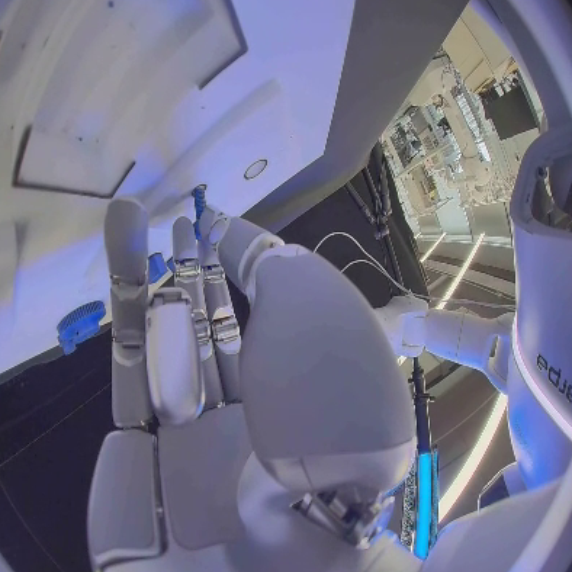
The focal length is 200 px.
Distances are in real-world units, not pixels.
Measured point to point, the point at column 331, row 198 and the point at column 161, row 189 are 65.0cm apart.
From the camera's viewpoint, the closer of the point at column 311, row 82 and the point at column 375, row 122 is the point at column 311, row 82.
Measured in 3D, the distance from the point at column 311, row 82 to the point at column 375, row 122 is 19.9cm.
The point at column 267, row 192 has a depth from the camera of 23.9cm.
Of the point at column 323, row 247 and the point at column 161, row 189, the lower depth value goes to the point at column 161, row 189.
